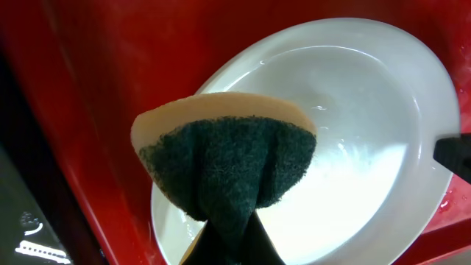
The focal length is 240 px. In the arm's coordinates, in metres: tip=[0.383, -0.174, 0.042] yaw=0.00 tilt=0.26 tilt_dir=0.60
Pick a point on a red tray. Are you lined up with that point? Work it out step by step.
Red tray: at (101, 54)
Where the gripper would land: (217, 166)
Offset right in the image ≈ -0.052 m
Offset up in the image ≈ 0.061 m
Image right, in the arm's axes = (cos(yaw), sin(yaw)) = (cos(0.00), sin(0.00)) = (1.000, 0.000)
Image up, in the arm's axes = (-sin(yaw), cos(yaw)) = (0.000, 1.000)
Move = offset right · image right + offset up · image up = -0.052 · (1.000, 0.000) + 0.061 · (0.000, 1.000) = (-0.052, 0.061) m
Goal = tip + move = (0.383, -0.174) + (-0.052, 0.061) = (0.331, -0.113) m
Length of the move = √((-0.052)² + 0.061²) = 0.080 m
Lined up (within 0.02 m)? 0.080 ≥ 0.02, so no
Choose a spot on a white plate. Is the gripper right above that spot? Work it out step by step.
White plate: at (363, 76)
Where the gripper would land: (217, 166)
Offset right in the image ≈ 0.087 m
Offset up in the image ≈ 0.050 m
Image right, in the arm's axes = (cos(yaw), sin(yaw)) = (cos(0.00), sin(0.00)) = (1.000, 0.000)
Image up, in the arm's axes = (-sin(yaw), cos(yaw)) = (0.000, 1.000)
Move = offset right · image right + offset up · image up = 0.087 · (1.000, 0.000) + 0.050 · (0.000, 1.000) = (0.087, 0.050) m
Goal = tip + move = (0.383, -0.174) + (0.087, 0.050) = (0.470, -0.124) m
Length of the move = √(0.087² + 0.050²) = 0.100 m
Lined up (within 0.02 m)? 0.100 ≥ 0.02, so no
